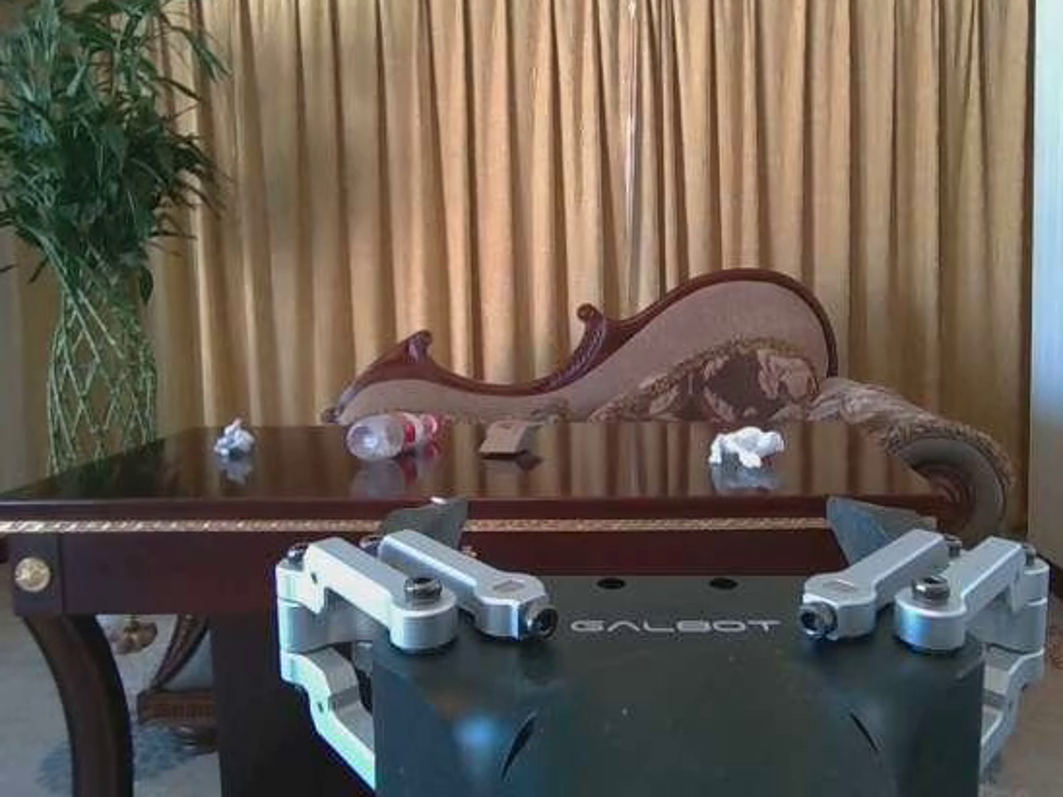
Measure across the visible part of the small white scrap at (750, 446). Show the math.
True size ≈ 9.4 cm
Opposite edges: (712, 443), (779, 450)
Size in the image = √((779 − 712)² + (450 − 443)²) = 67 px
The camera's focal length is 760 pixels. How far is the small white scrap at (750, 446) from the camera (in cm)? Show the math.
Depth = focal length × true size ÷ size in the image = 760 × 9.4 ÷ 67 = 106.6 cm
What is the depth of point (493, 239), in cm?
302.9
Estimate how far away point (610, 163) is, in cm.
302.1
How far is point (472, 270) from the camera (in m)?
3.09
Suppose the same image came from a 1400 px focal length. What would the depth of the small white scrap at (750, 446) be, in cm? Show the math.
Depth = focal length × true size ÷ size in the image = 1400 × 9.4 ÷ 67 = 196.4 cm
